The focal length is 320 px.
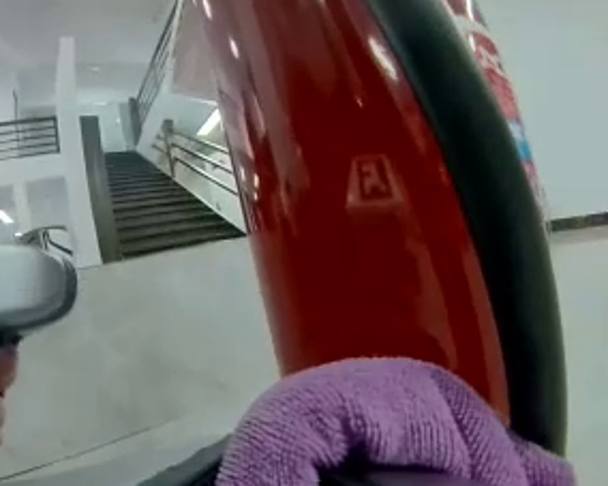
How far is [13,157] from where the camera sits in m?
4.548

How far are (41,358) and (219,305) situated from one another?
0.311 metres

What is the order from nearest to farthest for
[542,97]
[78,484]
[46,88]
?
[78,484], [542,97], [46,88]

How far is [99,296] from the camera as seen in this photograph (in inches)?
17.56

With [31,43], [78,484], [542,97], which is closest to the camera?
[78,484]

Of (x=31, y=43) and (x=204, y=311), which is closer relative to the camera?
(x=204, y=311)

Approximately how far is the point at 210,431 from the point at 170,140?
4.770m

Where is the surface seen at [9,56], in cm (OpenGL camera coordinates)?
(-560.6, 389.6, -447.9)

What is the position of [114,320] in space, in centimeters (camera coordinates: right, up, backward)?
(-30.3, -11.9, -45.4)

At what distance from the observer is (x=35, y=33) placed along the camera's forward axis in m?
4.559

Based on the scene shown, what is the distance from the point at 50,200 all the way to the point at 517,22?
7.367 meters

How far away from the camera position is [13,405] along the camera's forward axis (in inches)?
13.26

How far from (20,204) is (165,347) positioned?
6.306 meters

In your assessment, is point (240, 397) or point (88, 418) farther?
point (240, 397)

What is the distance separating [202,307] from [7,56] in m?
7.815

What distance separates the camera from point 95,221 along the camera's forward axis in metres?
1.979

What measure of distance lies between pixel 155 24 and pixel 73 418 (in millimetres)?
8582

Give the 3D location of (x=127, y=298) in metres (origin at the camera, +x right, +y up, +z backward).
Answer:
(-0.286, -0.087, -0.471)

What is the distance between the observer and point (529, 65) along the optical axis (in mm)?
2085

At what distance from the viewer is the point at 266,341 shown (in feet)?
1.984

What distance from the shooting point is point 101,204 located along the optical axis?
2.036 m

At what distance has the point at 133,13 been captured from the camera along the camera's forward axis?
573.0 centimetres

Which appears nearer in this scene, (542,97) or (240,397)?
(240,397)
